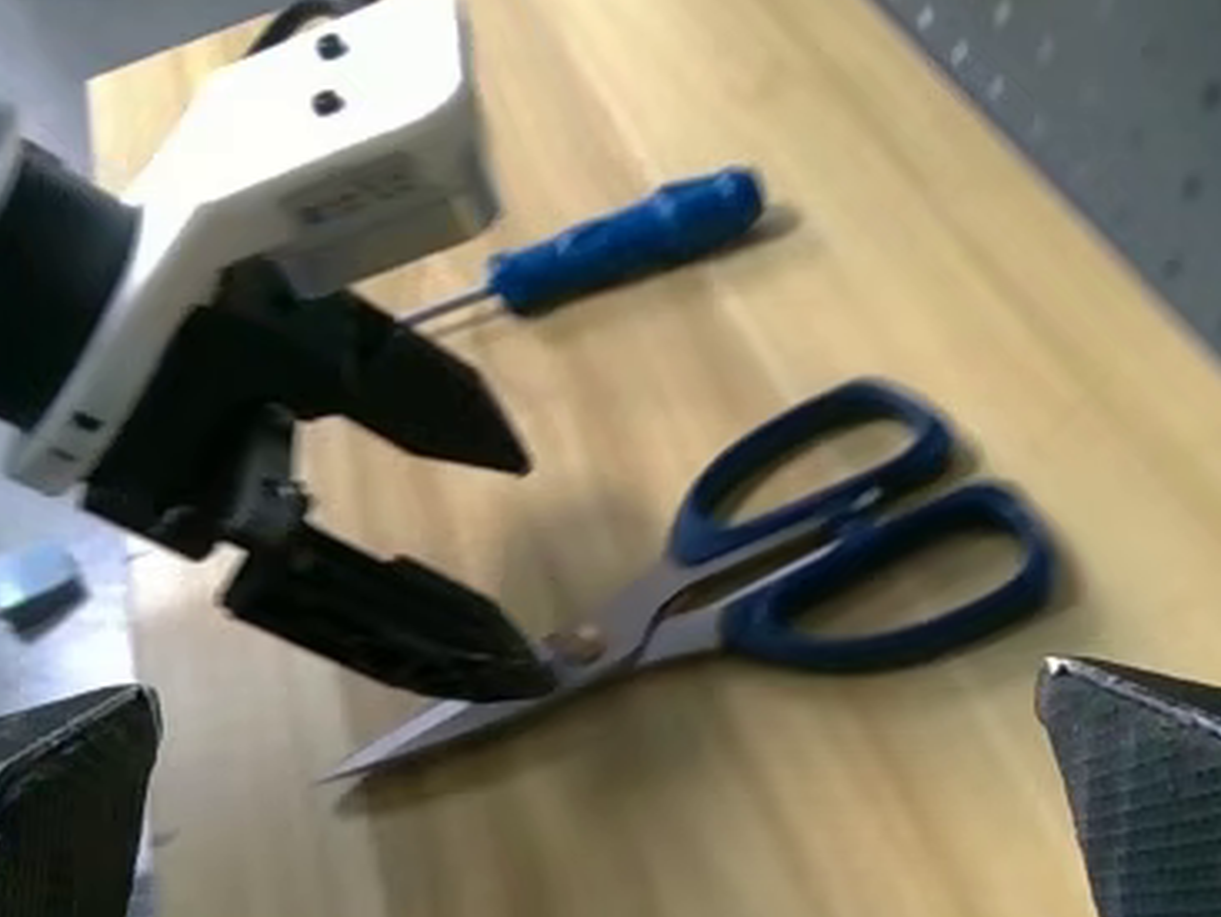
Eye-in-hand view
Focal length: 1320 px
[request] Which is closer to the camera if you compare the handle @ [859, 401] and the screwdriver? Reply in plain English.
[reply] the handle
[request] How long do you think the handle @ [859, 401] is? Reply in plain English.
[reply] I'd say 7.1 cm.
